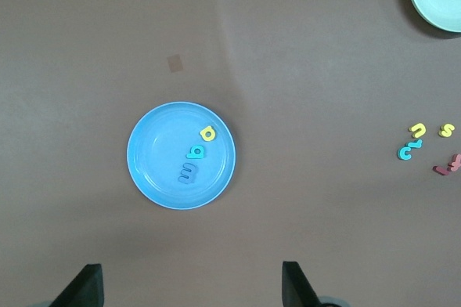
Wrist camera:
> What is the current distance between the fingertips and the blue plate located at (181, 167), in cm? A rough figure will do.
41
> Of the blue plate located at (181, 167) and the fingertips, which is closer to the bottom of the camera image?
the fingertips
